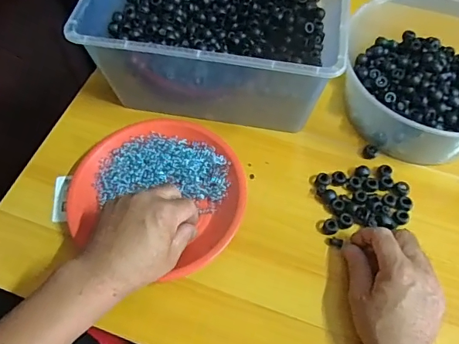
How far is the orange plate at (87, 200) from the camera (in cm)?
49.8
